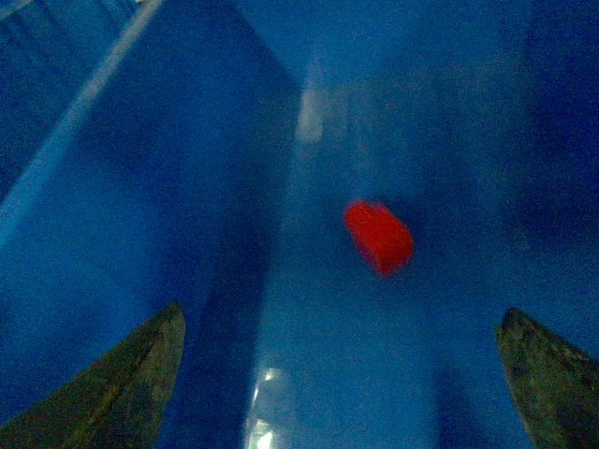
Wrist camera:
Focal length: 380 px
[request] Work out whether the point at 522,330 or the blurred red block at 378,236 is the more distant one.
[reply] the blurred red block at 378,236
[request] What depth would a depth sensor at the camera report for the point at 397,428 in cm?
[reply] 24.6 cm
[request] How far away from the viewer does the point at 431,328 sit in cm?
[reply] 27.3 cm
[request] Tell me the distance from the viewpoint to the point at 320,220. Give it in cm.
[reply] 35.8 cm
[request] Distance of the point at 431,370 from the lens in cm?
[reply] 25.6 cm
[request] Camera-to-point at 351,120 range in cm?
[reply] 42.3 cm
[request] what is distance of the point at 357,312 to the camera
Give it in cm.
[reply] 29.7 cm
